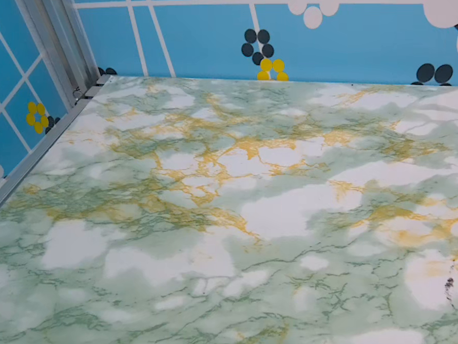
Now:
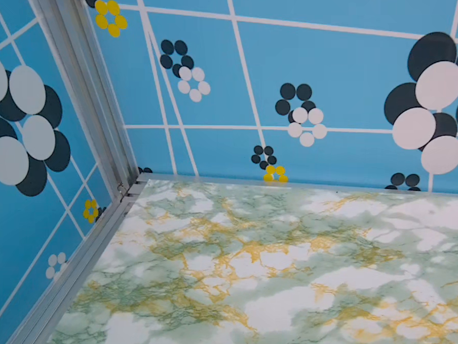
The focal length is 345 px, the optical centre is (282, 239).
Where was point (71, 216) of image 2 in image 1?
[7, 118]
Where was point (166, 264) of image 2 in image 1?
[132, 163]
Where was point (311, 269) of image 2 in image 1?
[328, 165]
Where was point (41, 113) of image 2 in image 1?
out of view
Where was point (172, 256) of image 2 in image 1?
[140, 155]
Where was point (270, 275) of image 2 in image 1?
[274, 173]
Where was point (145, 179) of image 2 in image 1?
[107, 79]
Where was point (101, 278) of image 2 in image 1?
[43, 181]
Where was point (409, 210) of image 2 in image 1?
[445, 101]
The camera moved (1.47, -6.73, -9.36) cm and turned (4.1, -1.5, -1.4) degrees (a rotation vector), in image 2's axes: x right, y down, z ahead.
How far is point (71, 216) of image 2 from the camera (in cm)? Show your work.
In image 1: (7, 118)
Lens distortion: small, but non-square pixels can throw off triangulation
Depth by eye: about 45.7 cm
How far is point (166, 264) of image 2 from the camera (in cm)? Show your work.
In image 1: (132, 163)
Lens distortion: small, but non-square pixels can throw off triangulation
Depth by eye: about 39.4 cm
